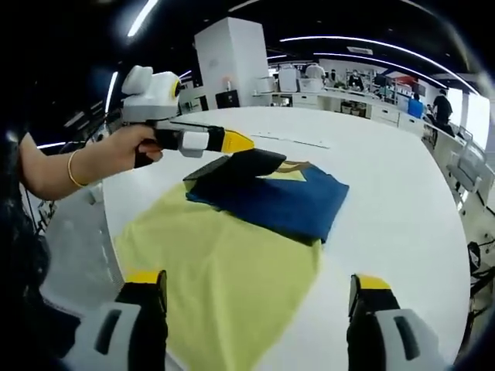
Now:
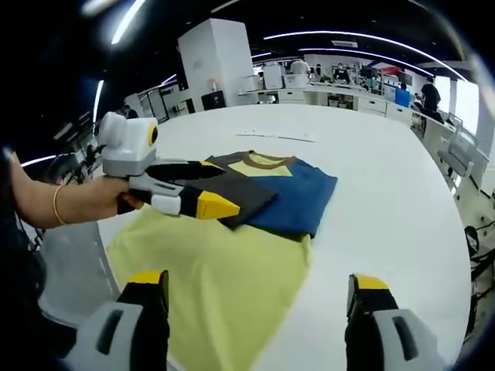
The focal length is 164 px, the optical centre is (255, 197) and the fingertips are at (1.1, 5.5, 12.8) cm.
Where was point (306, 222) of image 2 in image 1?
[318, 227]
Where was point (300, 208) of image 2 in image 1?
[312, 213]
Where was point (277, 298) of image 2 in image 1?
[285, 300]
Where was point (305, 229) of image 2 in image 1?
[316, 234]
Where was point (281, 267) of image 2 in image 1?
[290, 270]
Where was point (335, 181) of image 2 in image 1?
[346, 189]
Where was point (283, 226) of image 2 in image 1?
[295, 230]
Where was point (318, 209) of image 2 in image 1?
[329, 216]
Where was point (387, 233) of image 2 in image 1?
[393, 242]
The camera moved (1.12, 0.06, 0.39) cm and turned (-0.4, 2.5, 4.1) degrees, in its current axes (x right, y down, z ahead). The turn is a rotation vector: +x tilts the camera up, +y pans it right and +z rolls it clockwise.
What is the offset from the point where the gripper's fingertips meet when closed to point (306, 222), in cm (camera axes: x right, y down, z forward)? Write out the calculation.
Same point in image 1: (318, 227)
Lens distortion: small
Without the rotation = (318, 227) rotated by (0.4, -2.5, -4.1) degrees = (312, 221)
Disparity in x = 312 - 306 = 6 px, too small to triangulate
Estimated depth ≈ 22.1 cm
Right of the camera ≈ 7.2 cm
Down from the camera ≈ 3.5 cm
From the fingertips = (right, down, depth) - fingertips = (7.2, 3.5, 22.1) - (1.1, 5.5, 12.8) = (6.1, -2.0, 9.3) cm
Would the fingertips close on that exact spot? no
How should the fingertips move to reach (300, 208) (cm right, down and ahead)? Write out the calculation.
Same point in image 1: (312, 213)
Lens distortion: small
Without the rotation = (312, 213) rotated by (0.4, -2.5, -4.1) degrees = (305, 208)
Disparity in x = 305 - 300 = 5 px, too small to triangulate
Estimated depth ≈ 24.6 cm
Right of the camera ≈ 7.0 cm
Down from the camera ≈ 1.7 cm
From the fingertips = (right, down, depth) - fingertips = (7.0, 1.7, 24.6) - (1.1, 5.5, 12.8) = (5.9, -3.8, 11.8) cm
Would the fingertips close on that exact spot? no
